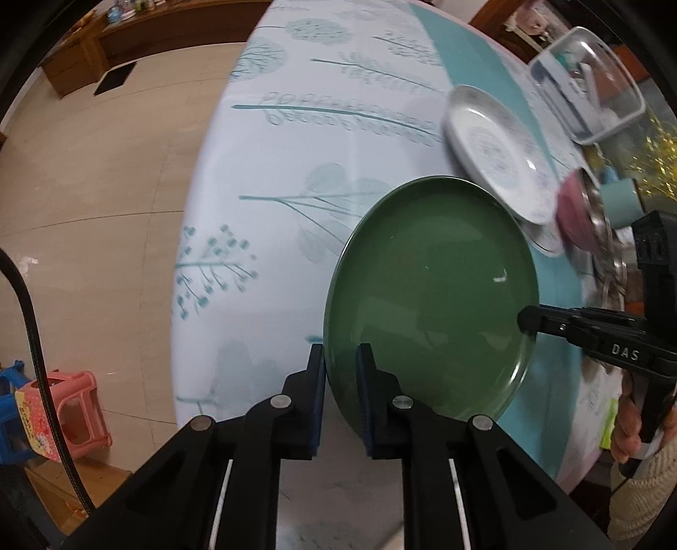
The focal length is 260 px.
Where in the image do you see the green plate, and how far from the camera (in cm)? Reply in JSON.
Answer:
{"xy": [432, 292], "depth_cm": 13.9}

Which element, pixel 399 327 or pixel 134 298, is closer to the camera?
pixel 399 327

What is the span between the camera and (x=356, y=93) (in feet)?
0.60

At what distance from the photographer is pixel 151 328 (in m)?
0.57

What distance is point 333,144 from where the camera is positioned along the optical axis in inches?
6.69

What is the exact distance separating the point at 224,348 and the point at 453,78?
382 mm

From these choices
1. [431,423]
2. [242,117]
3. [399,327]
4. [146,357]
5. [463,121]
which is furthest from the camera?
[146,357]

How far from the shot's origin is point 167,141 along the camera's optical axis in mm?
632

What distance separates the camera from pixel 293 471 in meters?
0.14

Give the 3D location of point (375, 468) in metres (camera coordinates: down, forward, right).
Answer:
(0.127, 0.149, 0.026)

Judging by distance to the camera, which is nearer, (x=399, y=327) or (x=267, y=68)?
(x=399, y=327)

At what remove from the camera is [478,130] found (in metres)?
0.22

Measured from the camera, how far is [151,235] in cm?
59.7

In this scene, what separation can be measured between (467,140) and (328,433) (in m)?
0.29

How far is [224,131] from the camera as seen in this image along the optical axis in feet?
0.49

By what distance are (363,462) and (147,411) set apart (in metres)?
0.69

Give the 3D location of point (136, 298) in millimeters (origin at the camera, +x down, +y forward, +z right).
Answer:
(32, 571, -566)

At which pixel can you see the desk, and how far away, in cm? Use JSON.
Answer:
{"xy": [296, 140], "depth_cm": 16.3}

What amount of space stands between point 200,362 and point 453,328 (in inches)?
5.91
